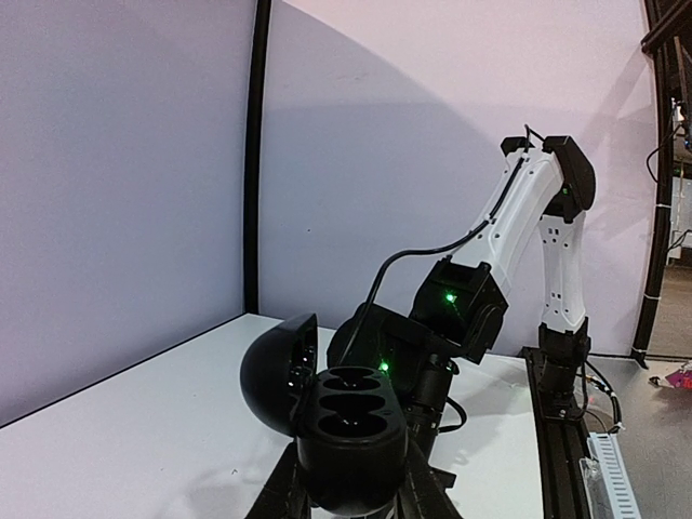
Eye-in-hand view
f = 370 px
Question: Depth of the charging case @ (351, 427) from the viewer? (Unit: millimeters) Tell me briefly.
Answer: Somewhere near 74 mm.

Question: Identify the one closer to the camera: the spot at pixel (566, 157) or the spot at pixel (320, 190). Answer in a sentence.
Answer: It looks like the spot at pixel (566, 157) is nearer.

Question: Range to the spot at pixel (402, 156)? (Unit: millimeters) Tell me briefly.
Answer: 822 mm, roughly.

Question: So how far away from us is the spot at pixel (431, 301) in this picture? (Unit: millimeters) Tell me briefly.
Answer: Estimated at 342 mm.

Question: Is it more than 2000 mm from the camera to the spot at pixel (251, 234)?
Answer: no

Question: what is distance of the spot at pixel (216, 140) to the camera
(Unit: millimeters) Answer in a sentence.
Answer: The depth is 835 mm.

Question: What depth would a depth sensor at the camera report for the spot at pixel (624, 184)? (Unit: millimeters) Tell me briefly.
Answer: Maybe 631 mm.

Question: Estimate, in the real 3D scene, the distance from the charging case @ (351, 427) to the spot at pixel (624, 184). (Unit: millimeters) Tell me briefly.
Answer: Somewhere around 858 mm.

